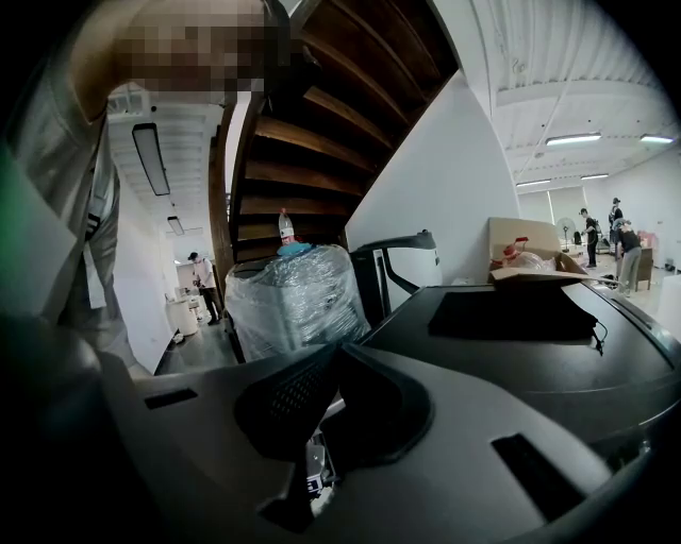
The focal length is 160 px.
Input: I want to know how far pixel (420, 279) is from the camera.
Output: 96.5 cm
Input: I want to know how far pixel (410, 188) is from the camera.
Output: 132.6 cm
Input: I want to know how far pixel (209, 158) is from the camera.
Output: 105.3 cm
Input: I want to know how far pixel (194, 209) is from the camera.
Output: 269.7 cm
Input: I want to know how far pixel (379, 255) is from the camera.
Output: 109.8 cm
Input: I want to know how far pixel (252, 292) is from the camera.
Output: 54.0 cm
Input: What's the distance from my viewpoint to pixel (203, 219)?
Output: 331.0 cm
